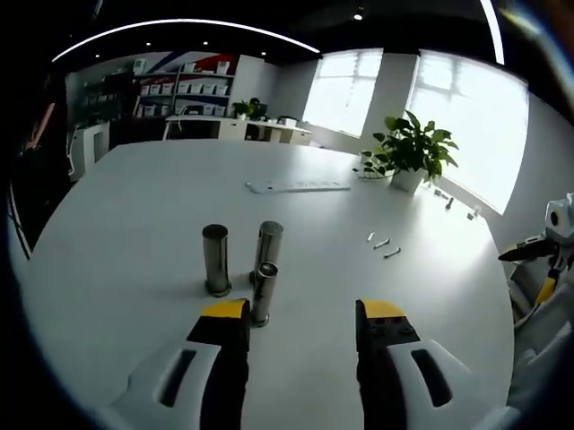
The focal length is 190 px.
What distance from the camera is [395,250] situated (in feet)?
0.944

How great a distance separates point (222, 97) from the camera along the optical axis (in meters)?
3.956

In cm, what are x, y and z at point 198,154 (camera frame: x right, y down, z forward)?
(-31.2, -20.0, 51.0)

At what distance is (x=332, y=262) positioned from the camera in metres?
0.232

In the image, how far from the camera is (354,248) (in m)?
0.272

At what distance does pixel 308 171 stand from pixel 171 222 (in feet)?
1.443

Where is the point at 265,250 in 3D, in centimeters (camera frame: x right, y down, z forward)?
(-2.7, 2.6, 15.3)

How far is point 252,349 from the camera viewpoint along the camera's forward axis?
0.117m

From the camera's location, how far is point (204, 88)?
3.555 m

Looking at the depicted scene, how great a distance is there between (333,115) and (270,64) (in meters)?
2.930

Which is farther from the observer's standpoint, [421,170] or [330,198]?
[421,170]

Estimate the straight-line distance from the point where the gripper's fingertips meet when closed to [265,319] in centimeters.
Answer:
4.4

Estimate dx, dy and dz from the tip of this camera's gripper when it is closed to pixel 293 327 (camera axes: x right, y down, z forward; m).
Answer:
(-0.008, 0.035, 0.028)

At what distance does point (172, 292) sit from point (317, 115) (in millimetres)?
4213

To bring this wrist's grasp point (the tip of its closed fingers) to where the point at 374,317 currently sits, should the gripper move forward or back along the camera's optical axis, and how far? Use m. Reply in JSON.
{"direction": "back", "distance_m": 0.031}

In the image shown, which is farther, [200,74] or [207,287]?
[200,74]

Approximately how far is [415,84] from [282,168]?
110.45 inches

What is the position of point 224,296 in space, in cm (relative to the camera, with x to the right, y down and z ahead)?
(-6.7, 7.1, 15.3)

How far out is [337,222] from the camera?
1.079ft

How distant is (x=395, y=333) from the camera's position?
0.069m

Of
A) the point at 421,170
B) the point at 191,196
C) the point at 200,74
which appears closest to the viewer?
the point at 191,196

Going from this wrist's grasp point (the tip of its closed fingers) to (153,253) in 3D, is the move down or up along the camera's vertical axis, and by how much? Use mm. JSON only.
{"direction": "up", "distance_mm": 19}

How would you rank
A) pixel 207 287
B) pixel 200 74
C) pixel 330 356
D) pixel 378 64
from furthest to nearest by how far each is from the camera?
pixel 200 74
pixel 378 64
pixel 207 287
pixel 330 356

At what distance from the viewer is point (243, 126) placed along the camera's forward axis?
250.2cm

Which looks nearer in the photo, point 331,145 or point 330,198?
point 330,198

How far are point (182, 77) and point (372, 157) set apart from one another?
519.3 cm

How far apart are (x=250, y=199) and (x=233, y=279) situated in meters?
0.182
